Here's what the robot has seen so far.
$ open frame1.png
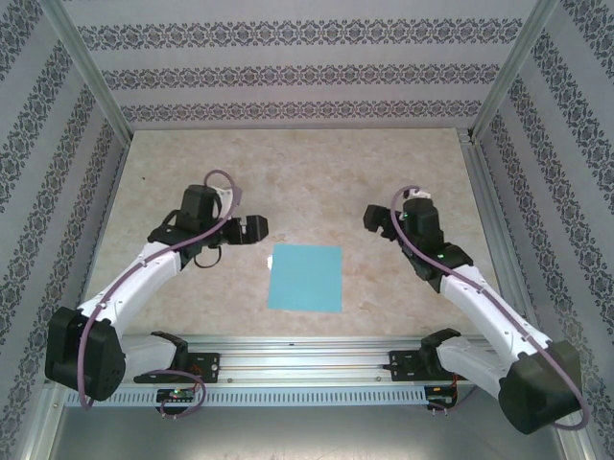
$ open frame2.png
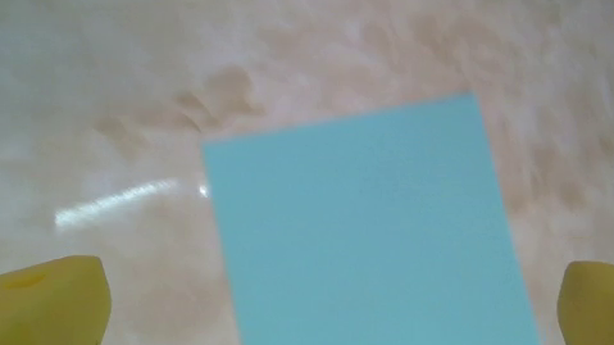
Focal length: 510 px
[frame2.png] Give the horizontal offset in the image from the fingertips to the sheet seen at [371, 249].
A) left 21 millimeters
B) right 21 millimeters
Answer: B) right 21 millimeters
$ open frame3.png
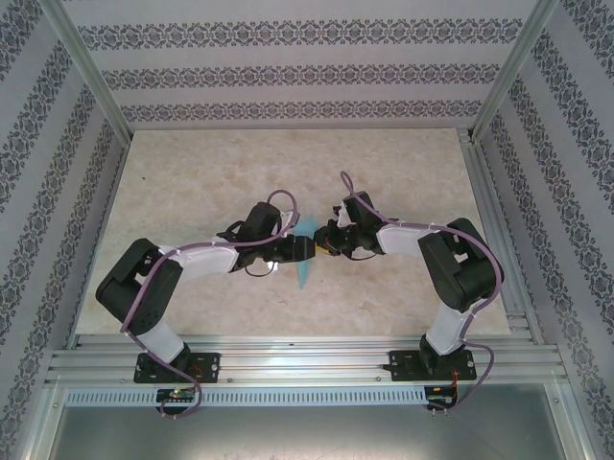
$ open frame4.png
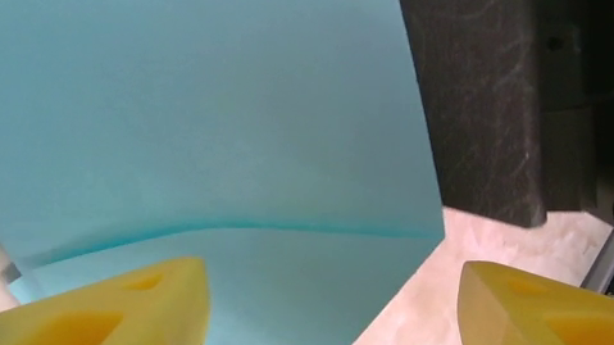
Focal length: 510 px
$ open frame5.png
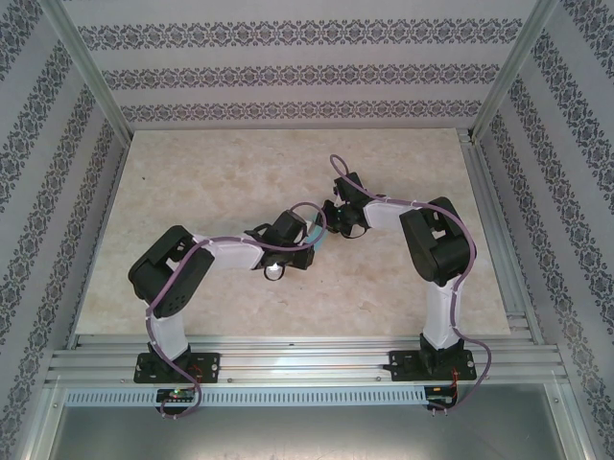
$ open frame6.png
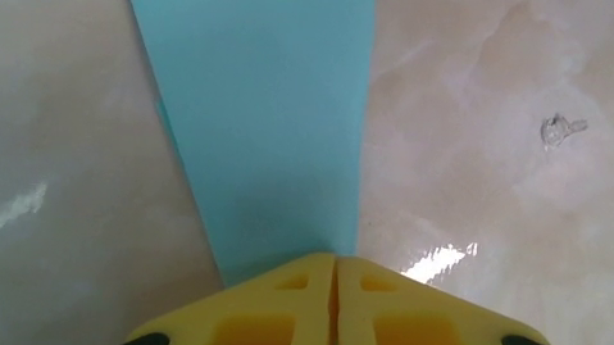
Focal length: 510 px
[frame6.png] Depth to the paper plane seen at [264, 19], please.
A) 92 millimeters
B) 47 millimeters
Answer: A) 92 millimeters
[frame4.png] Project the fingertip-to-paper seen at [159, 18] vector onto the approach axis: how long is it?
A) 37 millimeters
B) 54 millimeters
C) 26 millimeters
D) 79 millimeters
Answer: B) 54 millimeters
